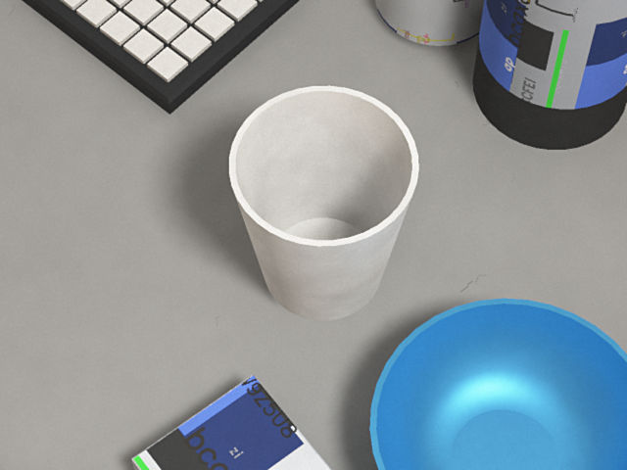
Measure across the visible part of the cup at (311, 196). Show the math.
Real size ≈ 8.5 cm
Edges: (230, 167), (399, 229)
Apparent size = √((399 - 230)² + (229 - 167)²) = 180 px
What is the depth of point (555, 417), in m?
0.76
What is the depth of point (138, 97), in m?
0.87
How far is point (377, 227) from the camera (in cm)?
70.6
